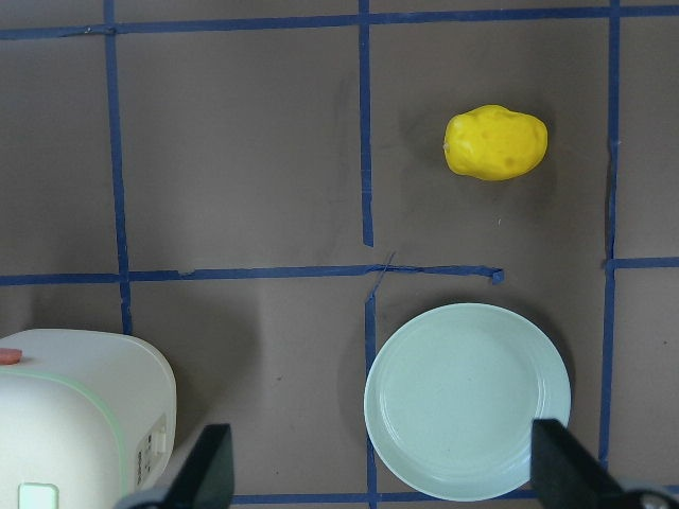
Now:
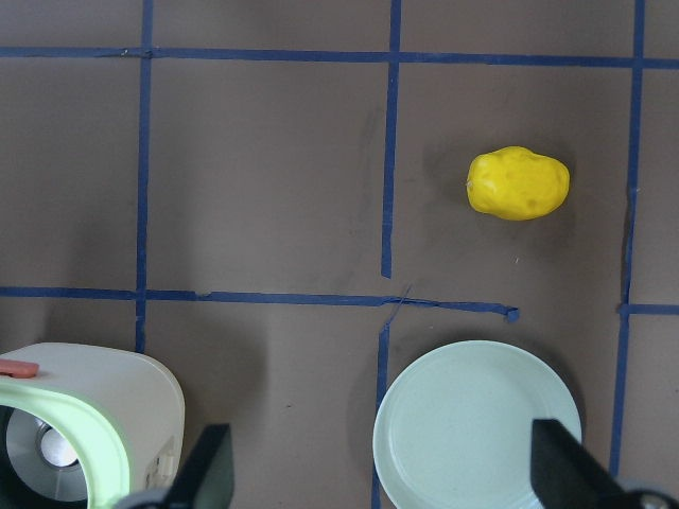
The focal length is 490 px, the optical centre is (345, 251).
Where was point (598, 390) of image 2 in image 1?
[586, 346]
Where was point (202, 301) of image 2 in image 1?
[185, 280]
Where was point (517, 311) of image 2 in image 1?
[501, 272]
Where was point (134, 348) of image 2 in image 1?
[121, 330]
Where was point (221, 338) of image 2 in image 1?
[207, 316]
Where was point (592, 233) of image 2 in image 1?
[574, 190]
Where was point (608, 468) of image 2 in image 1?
[598, 421]
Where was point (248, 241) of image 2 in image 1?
[228, 217]
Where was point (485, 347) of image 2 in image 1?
[470, 309]
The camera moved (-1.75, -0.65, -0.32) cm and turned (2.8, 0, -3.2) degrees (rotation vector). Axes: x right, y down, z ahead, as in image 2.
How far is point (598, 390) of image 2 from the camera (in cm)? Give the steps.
Same point in image 1: (586, 346)
Lens distortion: small
Corrected for the turn = (586, 346) rotated by (-2.8, 0, 3.2) degrees = (582, 385)
Shift in x = 582 - 598 = -16 px
Pixels from centre = 582 - 345 = 237 px
Depth = (focal length × move right - pixels from centre × move ahead) / shift = (490 × (-1.75) - 237 × (-0.32)) / (-16) = (-857.5 - (-75.84)) / (-16) = -781.66 / (-16) = 48.9 cm
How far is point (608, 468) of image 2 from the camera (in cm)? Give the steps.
Same point in image 1: (598, 421)
Lens distortion: small
Corrected for the turn = (598, 421) rotated by (-2.8, 0, 3.2) degrees = (592, 463)
Shift in x = 592 - 608 = -16 px
Pixels from centre = 592 - 345 = 247 px
Depth = (focal length × move right - pixels from centre × move ahead) / shift = (490 × (-1.75) - 247 × (-0.32)) / (-16) = (-857.5 - (-79.04)) / (-16) = -778.46 / (-16) = 48.7 cm
